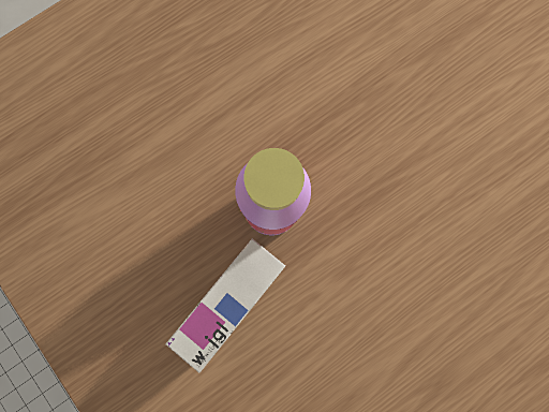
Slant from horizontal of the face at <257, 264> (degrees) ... 0
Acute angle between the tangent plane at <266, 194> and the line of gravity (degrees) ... 90
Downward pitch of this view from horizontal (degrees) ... 84
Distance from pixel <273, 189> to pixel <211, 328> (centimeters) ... 12
